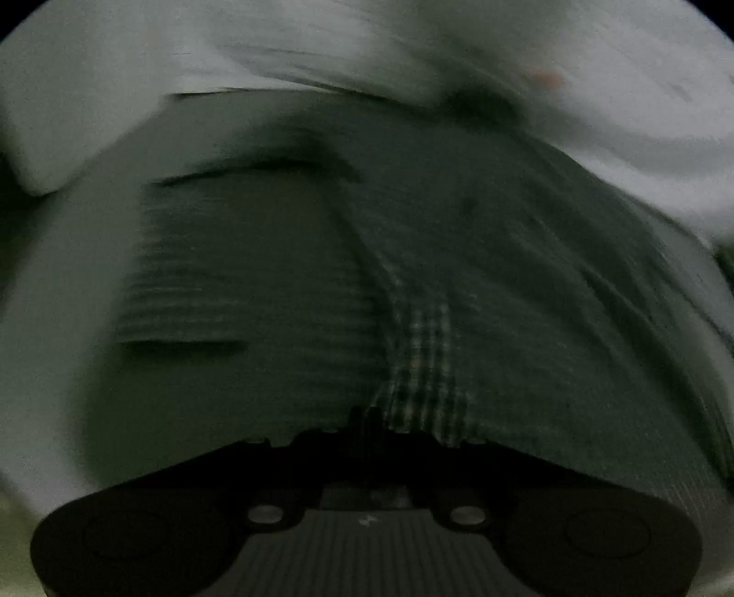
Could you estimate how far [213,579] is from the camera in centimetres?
4.0

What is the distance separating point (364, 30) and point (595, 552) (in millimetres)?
726

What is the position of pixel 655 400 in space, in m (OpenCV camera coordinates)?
(0.311, 0.080, 0.263)

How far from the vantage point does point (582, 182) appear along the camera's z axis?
1.678 ft

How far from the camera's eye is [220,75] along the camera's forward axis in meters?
0.54

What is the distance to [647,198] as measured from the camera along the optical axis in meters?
0.52

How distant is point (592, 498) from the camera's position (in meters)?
0.06

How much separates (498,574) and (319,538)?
0.03m

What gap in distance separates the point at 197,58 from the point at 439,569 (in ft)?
2.69

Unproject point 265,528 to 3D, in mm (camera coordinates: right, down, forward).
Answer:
(-19, 38, 55)

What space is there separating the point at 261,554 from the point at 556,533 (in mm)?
54

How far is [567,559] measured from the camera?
41 millimetres

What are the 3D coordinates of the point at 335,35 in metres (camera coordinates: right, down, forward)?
(-0.055, -0.555, 0.485)

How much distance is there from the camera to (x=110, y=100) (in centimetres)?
39.6

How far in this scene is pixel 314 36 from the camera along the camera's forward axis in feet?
1.61

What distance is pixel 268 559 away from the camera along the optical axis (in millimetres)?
47

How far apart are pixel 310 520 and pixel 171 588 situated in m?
0.03
